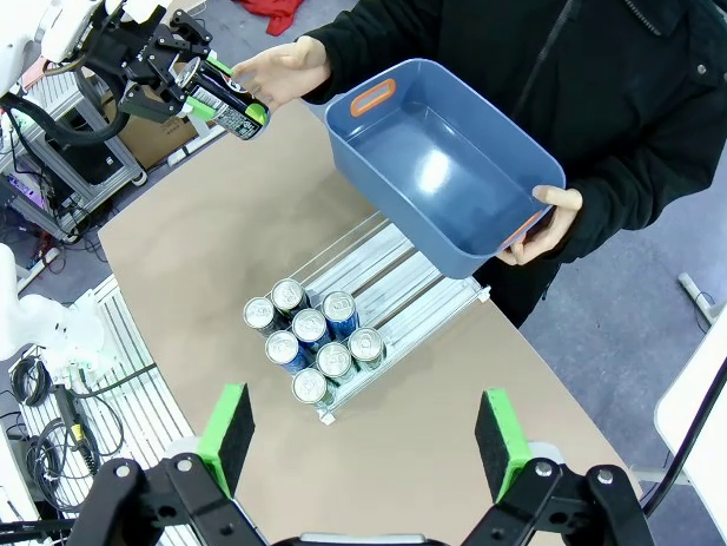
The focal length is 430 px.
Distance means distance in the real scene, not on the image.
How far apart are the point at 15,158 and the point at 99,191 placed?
55.2 centimetres

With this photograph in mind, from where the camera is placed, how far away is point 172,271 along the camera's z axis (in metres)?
0.842

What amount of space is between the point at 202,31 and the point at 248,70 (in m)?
0.121

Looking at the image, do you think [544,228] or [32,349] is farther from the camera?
[32,349]

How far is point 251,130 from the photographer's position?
46.8 cm

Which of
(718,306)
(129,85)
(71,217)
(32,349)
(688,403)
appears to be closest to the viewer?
(129,85)

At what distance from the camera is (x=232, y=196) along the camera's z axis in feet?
2.937

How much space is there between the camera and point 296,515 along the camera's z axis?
660mm

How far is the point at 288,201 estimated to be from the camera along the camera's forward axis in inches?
34.69

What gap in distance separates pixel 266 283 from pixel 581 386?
1.386m

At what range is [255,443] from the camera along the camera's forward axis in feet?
2.331

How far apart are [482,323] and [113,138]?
5.799ft

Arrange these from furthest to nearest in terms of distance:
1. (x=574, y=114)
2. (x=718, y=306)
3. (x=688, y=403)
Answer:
(x=718, y=306), (x=688, y=403), (x=574, y=114)

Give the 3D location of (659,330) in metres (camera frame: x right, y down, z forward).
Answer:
(1.354, 0.258, 1.595)

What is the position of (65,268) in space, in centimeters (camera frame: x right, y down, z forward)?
(-158.1, -3.1, 186.1)

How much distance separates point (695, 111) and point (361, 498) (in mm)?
793

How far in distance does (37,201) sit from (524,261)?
2.199 meters

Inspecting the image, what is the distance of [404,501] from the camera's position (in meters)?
0.658

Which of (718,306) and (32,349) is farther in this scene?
(718,306)

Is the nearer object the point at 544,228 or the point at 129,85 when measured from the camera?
the point at 129,85

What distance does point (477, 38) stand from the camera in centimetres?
55.7

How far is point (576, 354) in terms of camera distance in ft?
5.240

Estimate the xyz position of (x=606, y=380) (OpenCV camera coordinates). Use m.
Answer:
(1.027, 0.448, 1.548)
